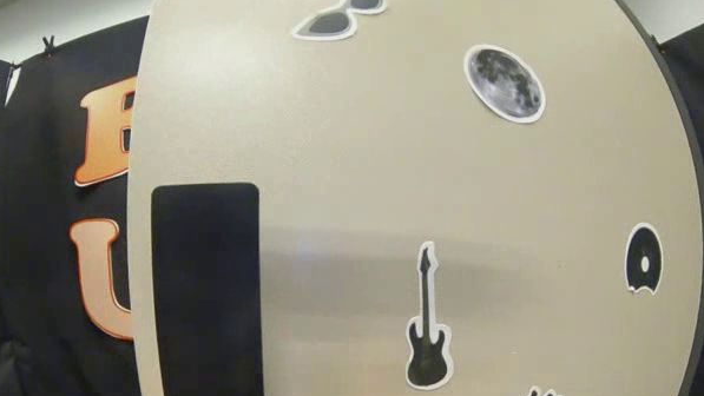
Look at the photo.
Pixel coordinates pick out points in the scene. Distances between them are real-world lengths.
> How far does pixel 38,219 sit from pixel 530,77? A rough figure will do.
1006 millimeters
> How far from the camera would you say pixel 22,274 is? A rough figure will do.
688 millimeters
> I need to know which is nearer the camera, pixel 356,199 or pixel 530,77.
pixel 356,199
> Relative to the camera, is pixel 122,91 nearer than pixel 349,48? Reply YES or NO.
NO
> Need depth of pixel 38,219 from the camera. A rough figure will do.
718 millimeters
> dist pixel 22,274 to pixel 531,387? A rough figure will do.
1051 millimeters
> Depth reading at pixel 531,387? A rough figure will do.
149 millimeters
